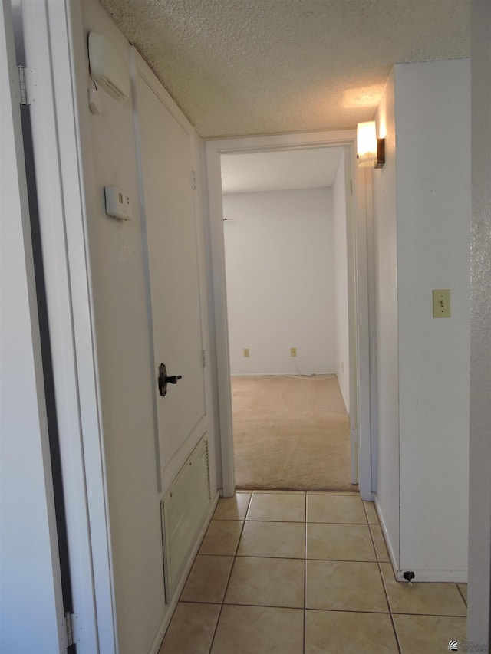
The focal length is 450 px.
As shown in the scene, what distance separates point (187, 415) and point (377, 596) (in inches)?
43.4

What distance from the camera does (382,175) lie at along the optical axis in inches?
84.2

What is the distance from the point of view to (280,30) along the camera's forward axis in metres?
1.50

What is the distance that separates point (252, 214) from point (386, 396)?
13.2 feet

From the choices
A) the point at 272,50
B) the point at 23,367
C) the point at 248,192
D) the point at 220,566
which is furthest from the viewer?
the point at 248,192

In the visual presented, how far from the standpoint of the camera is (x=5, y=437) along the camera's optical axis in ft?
3.98

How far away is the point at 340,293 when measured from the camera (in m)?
4.84

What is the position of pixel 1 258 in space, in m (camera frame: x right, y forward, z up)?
(-0.63, 1.16, 0.18)

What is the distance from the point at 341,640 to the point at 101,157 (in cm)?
184

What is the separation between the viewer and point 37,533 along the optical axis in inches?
48.5

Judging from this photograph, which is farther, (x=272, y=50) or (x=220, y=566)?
(x=220, y=566)

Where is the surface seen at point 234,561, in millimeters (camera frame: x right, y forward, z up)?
(-53, 2139, -1118)

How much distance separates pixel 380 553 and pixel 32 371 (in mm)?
1831

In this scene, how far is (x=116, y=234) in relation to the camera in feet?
4.62

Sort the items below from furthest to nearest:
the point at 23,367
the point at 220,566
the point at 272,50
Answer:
1. the point at 220,566
2. the point at 272,50
3. the point at 23,367

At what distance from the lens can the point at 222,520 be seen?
2.51 metres

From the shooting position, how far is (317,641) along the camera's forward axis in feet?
5.37

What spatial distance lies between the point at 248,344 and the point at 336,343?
3.72 feet

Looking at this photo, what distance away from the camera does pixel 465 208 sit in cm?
178

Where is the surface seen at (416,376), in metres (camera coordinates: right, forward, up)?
(0.71, 1.87, -0.21)

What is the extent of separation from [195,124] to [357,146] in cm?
87

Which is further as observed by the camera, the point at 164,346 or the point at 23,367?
the point at 164,346

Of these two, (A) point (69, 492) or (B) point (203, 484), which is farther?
(B) point (203, 484)
